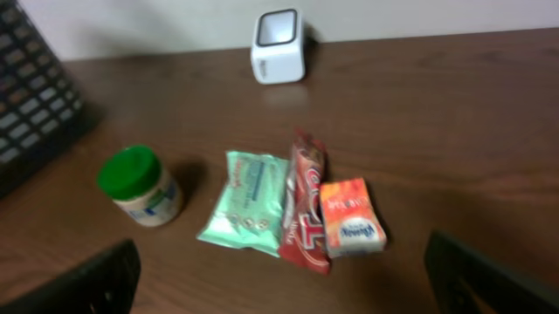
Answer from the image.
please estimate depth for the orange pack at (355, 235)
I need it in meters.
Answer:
Maybe 0.251 m.
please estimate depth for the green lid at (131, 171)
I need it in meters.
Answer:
Maybe 0.302 m.
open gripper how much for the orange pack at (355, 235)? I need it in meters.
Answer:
0.046 m wide.
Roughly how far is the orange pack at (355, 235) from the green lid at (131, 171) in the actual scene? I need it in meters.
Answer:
Close to 0.238 m.
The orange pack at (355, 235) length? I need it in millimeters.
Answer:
Best guess, 70 mm.
